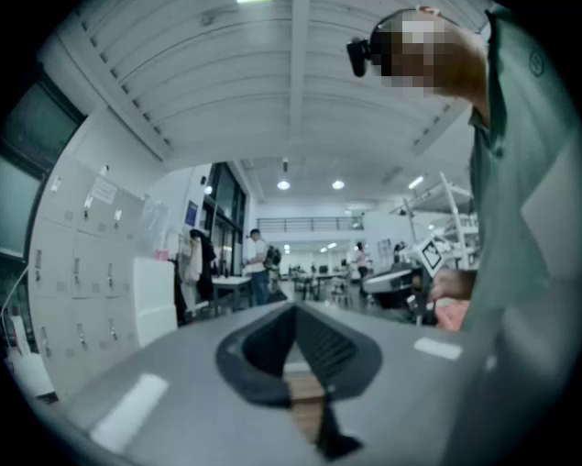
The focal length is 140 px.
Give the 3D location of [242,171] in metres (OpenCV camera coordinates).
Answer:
(-1.819, -2.290, 4.772)

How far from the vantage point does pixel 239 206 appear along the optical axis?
5445 millimetres

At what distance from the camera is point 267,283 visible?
2.136 metres

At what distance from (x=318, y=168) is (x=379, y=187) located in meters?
3.346

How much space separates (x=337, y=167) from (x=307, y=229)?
3062mm

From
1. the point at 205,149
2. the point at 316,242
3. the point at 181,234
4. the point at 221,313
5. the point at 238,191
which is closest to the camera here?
the point at 205,149

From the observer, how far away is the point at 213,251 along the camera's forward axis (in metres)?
2.279

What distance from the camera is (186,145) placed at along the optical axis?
4.741 feet

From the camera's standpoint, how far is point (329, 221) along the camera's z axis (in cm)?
652.7

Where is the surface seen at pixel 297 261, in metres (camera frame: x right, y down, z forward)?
(0.295, 1.337, 6.263)

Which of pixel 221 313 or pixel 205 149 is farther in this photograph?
pixel 221 313

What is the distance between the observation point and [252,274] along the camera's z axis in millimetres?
2105

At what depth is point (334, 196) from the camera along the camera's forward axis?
694.7cm

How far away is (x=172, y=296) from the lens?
1.170m

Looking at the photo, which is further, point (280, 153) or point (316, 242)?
point (316, 242)

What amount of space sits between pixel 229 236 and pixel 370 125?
468.0 centimetres

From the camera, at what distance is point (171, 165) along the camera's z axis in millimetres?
1481

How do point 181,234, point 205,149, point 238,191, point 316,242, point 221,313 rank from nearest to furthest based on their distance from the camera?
1. point 205,149
2. point 181,234
3. point 221,313
4. point 238,191
5. point 316,242

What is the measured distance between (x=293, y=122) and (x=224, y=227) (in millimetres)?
3707

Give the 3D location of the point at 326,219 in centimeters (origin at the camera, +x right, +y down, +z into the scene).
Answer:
(173.6, -65.0, 654.9)

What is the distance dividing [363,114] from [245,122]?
4.434ft

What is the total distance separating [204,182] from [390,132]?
10.835 ft

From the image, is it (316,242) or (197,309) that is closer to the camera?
(197,309)
